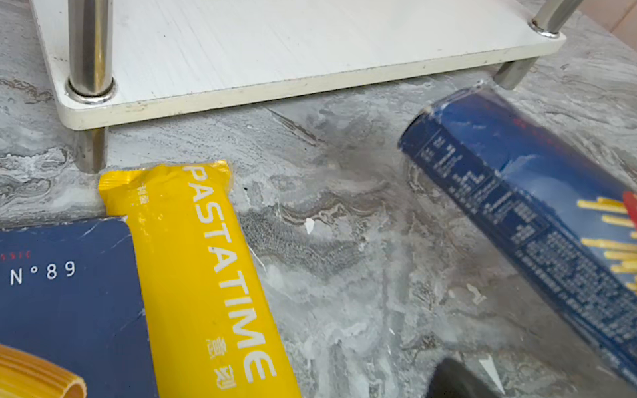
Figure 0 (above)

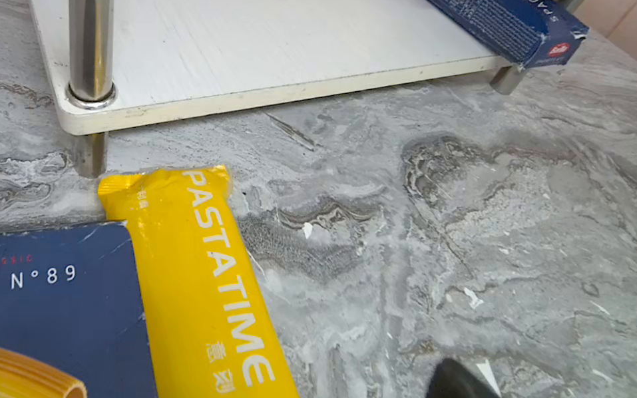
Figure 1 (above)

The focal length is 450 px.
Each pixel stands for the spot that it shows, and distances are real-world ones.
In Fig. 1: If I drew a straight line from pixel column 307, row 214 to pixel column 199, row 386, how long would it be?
15.2 cm

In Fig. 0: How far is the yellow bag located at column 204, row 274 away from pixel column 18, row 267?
9.4 cm

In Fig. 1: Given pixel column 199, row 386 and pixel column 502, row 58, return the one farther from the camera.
Pixel column 502, row 58

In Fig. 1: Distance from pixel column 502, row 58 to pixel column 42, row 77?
41.5 cm

